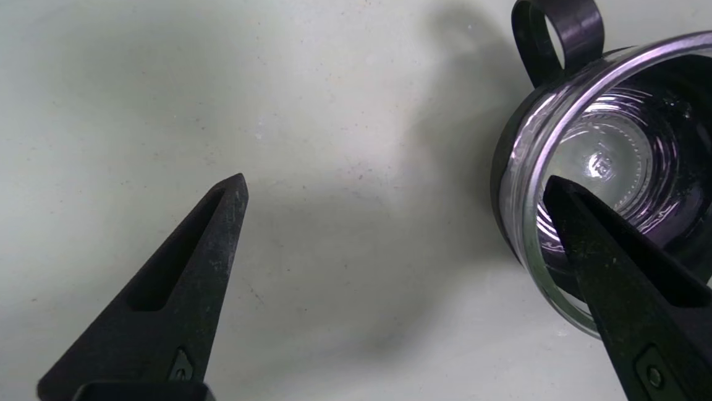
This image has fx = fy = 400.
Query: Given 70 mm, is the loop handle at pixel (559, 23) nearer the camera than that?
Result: No
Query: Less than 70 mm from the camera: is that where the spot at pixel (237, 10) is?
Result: No
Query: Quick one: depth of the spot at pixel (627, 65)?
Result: 93 mm
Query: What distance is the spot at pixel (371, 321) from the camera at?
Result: 147 mm
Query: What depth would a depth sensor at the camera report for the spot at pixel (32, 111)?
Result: 143 mm
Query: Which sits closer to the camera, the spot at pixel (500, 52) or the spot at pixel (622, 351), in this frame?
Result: The spot at pixel (622, 351)
